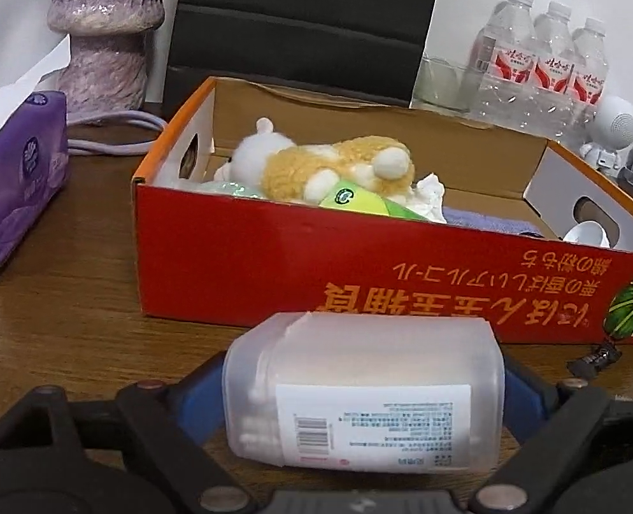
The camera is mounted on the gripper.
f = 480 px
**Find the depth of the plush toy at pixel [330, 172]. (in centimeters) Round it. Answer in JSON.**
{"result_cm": 27}

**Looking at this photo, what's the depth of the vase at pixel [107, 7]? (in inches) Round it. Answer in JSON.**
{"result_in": 15}

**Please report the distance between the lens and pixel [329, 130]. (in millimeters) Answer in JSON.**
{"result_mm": 405}

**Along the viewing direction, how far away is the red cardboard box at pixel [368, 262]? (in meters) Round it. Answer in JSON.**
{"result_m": 0.21}

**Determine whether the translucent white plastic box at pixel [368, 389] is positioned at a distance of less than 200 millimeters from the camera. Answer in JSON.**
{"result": true}

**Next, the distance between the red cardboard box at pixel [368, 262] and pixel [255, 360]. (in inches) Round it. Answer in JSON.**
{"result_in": 4}

